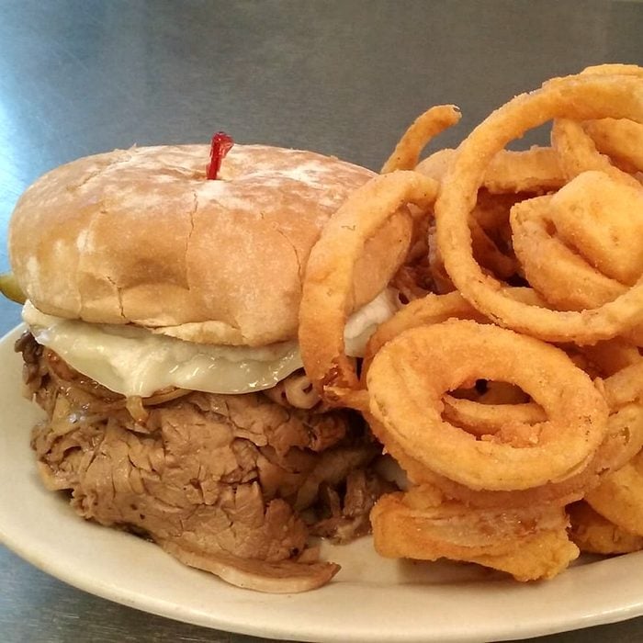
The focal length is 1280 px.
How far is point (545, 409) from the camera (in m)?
0.33
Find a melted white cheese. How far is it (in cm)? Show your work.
Position in the image: (182, 357)
Edges: (41, 344), (364, 346)
Size in the image = √((364 - 41)² + (346 - 344)²) = 323 px
Actual size ≈ 9.0 cm
Depth = focal length · actual size / size in the image = 1280 · 9.0 / 323 = 35.7 cm
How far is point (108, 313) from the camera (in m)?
0.35
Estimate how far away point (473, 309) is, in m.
0.35
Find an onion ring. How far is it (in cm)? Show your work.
Position in the image: (458, 368)
Edges: (368, 372), (602, 438)
Size in the image = √((602 - 368)² + (438 - 372)²) = 243 px
Actual size ≈ 6.1 cm
Depth = focal length · actual size / size in the image = 1280 · 6.1 / 243 = 32.1 cm
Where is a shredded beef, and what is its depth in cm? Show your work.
Position in the image: (204, 472)
Edges: (39, 425), (366, 519)
Size in the image = √((366 - 39)² + (519 - 425)²) = 340 px
Actual size ≈ 9.8 cm
Depth = focal length · actual size / size in the image = 1280 · 9.8 / 340 = 36.9 cm
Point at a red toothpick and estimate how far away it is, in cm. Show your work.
Position in the image: (218, 153)
Edges: (208, 178), (225, 133)
Size in the image = √((225 - 208)² + (178 - 133)²) = 48 px
Actual size ≈ 1.4 cm
Depth = focal length · actual size / size in the image = 1280 · 1.4 / 48 = 37.3 cm
